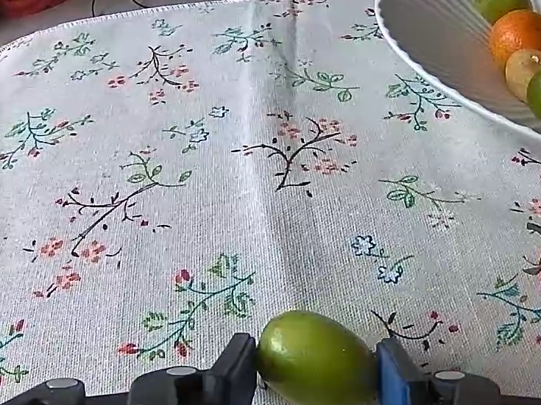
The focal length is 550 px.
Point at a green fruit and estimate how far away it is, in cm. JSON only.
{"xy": [308, 356], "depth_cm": 13.4}
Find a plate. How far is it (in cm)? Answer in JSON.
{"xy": [431, 24], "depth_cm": 24.8}
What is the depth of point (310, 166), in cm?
21.9
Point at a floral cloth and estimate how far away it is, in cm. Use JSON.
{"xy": [140, 187], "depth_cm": 21.7}
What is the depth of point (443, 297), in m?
0.180
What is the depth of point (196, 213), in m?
0.206
